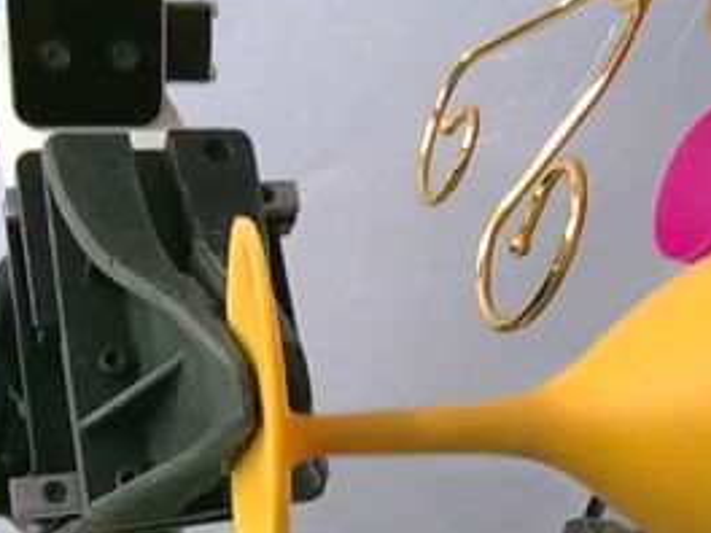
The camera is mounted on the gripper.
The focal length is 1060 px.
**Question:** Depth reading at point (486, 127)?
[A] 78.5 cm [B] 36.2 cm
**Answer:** [A] 78.5 cm

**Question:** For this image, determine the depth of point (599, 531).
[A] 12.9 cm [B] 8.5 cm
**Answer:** [A] 12.9 cm

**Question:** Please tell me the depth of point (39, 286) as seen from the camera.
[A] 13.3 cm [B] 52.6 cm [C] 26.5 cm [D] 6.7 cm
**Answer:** [C] 26.5 cm

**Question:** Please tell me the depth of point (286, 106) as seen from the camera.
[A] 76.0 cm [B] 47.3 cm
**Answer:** [A] 76.0 cm

